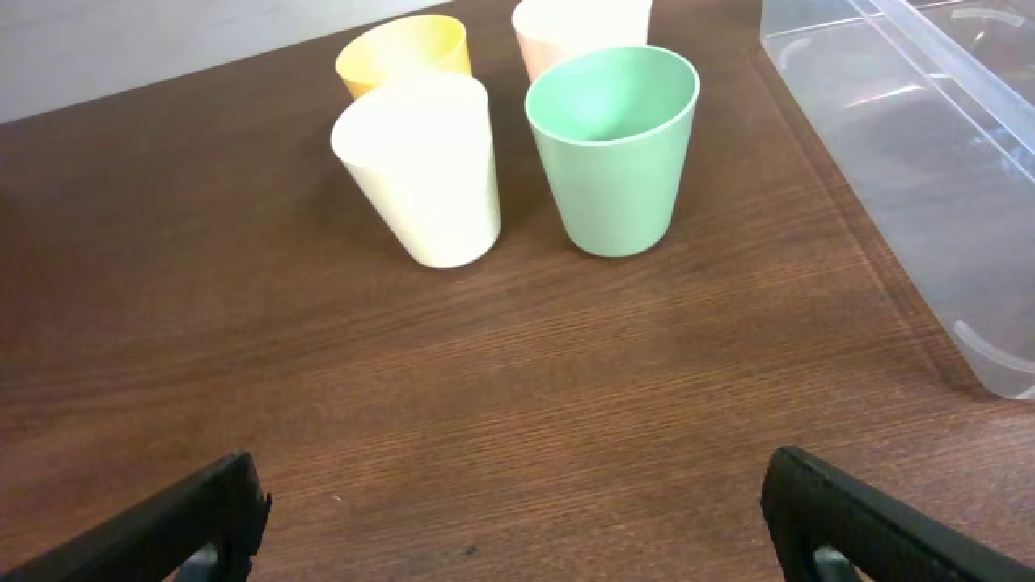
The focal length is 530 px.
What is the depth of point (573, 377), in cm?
24.3
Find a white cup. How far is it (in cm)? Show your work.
Pixel: (411, 136)
Edge pixels: (405, 80), (425, 263)
Apparent span = √((425 - 405)² + (263 - 80)²) = 184 px
True span ≈ 9.6 cm
Distance from the camera = focal length × true span / apparent span = 530 × 9.6 / 184 = 27.7 cm
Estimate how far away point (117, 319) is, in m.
0.33
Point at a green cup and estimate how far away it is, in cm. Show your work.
Pixel: (612, 102)
Edge pixels: (597, 50), (660, 239)
Apparent span = √((660 - 597)² + (239 - 50)²) = 199 px
True span ≈ 9.9 cm
Distance from the camera = focal length × true span / apparent span = 530 × 9.9 / 199 = 26.4 cm
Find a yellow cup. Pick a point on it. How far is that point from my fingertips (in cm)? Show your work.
Where the fingertips would meet: at (514, 478), depth ≈ 9.5 cm
Yellow cup: at (418, 42), depth ≈ 32.7 cm
Forward = object depth - fingertip depth = 32.7 - 9.5 = 23.2 cm
Right of the fingertips ≈ -6.3 cm
Down from the fingertips ≈ -19.0 cm
Straight-line distance = √(forward² + right² + down²) = √(23.2² + (-6.3)² + (-19.0)²) = 30.6 cm
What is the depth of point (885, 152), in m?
0.24
